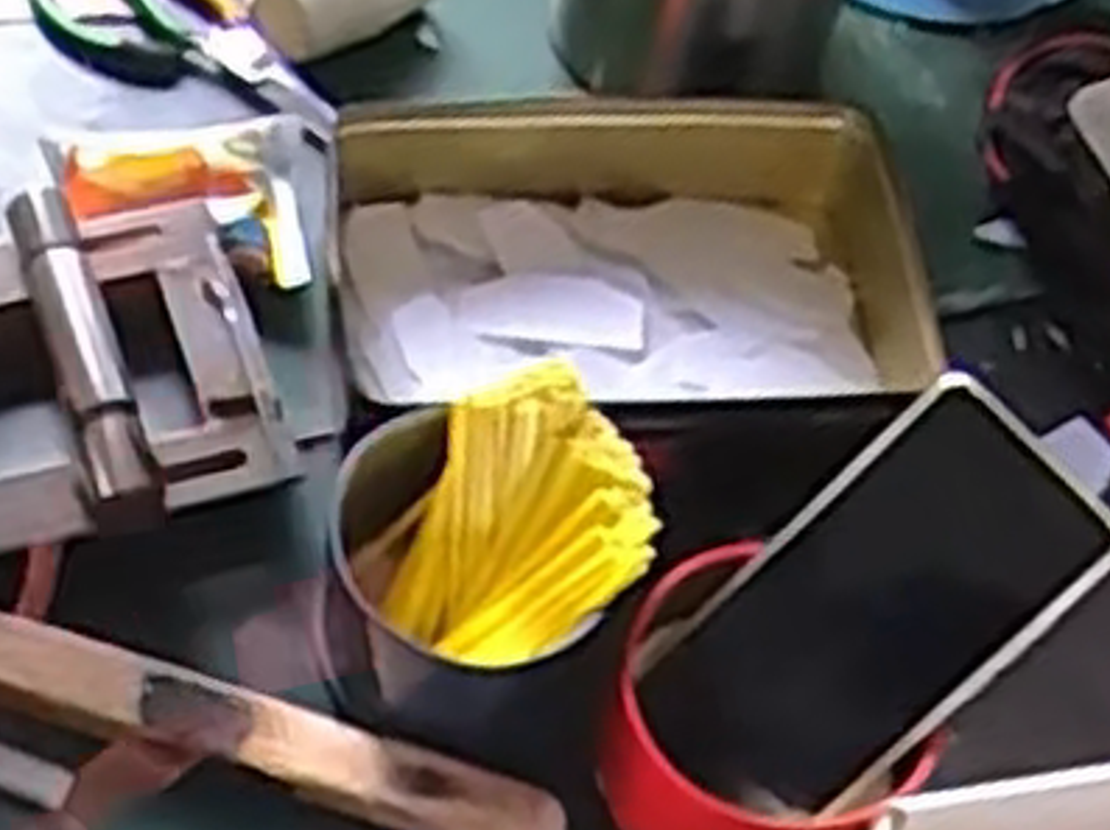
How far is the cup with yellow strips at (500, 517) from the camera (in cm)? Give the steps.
Opposite edges: (610, 419), (392, 637)
Physical span ~ 10.3 cm
Span in the image = sqrt((610 - 392)**2 + (637 - 419)**2) = 308 px
Focal length ~ 1920 px
Distance = focal length * physical span / span in the image = 1920 * 10.3 / 308 = 64.2 cm
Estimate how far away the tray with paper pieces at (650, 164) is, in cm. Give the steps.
Opposite edges: (332, 250), (917, 246)
Physical span ~ 23.1 cm
Span in the image = sqrt((917 - 332)**2 + (250 - 246)**2) = 585 px
Distance = focal length * physical span / span in the image = 1920 * 23.1 / 585 = 75.8 cm
